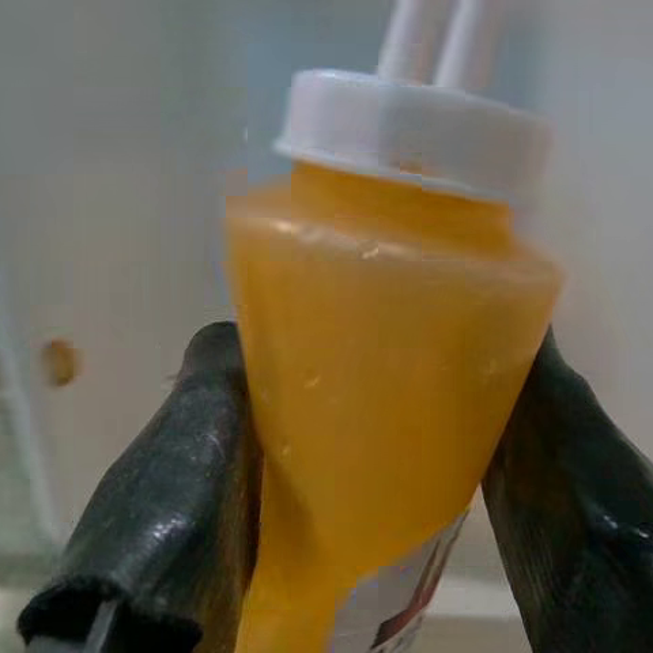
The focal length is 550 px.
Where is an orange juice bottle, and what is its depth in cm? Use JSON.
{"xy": [393, 299], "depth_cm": 5.7}
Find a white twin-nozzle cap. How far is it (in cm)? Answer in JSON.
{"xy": [411, 123], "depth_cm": 5.6}
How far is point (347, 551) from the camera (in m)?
0.07
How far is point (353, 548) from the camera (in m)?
0.07
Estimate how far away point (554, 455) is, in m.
0.06
